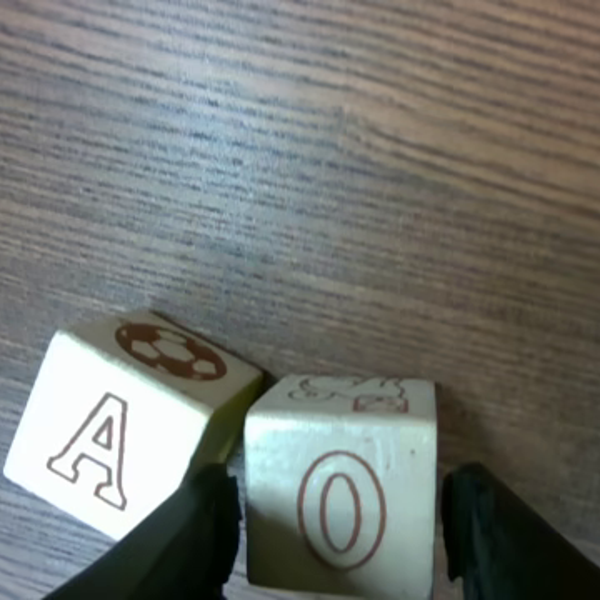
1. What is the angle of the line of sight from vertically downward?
15 deg
